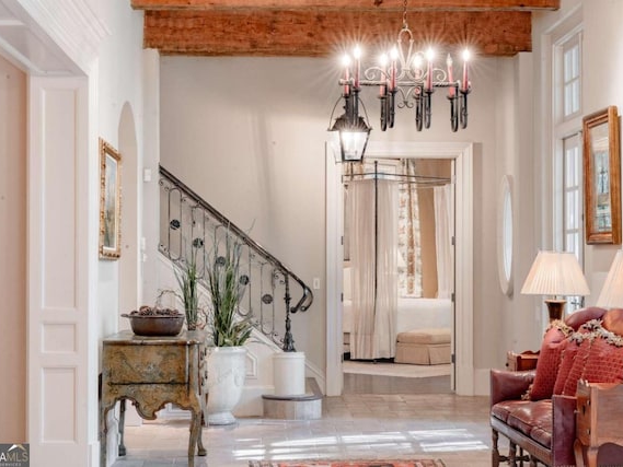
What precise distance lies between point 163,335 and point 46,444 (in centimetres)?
93

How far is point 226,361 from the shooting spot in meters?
7.78

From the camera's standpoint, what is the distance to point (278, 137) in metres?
9.35

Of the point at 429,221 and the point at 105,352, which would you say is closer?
the point at 105,352

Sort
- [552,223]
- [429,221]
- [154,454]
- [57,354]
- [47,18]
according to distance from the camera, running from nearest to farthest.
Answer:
[47,18] < [57,354] < [154,454] < [552,223] < [429,221]

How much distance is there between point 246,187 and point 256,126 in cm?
57

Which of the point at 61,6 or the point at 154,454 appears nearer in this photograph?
the point at 61,6

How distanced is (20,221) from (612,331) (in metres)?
3.28

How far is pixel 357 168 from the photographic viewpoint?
12813 millimetres

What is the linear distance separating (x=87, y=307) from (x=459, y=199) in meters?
4.78

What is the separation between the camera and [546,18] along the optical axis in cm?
802

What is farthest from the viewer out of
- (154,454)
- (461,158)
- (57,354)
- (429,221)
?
(429,221)

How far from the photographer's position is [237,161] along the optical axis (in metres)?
9.32

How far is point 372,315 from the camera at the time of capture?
12.2 meters

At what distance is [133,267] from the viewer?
25.5ft

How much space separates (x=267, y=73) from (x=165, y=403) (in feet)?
14.1

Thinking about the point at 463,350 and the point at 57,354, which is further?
the point at 463,350

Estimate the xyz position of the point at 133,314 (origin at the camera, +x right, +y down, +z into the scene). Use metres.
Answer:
(-1.08, 0.49, 6.12)

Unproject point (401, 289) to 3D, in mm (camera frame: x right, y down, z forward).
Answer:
(1218, 758, 13768)

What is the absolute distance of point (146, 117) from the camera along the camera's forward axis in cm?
853

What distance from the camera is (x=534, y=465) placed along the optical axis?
17.5 feet

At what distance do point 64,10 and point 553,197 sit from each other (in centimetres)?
449

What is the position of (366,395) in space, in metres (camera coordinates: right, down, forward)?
(0.51, 1.51, 9.45)
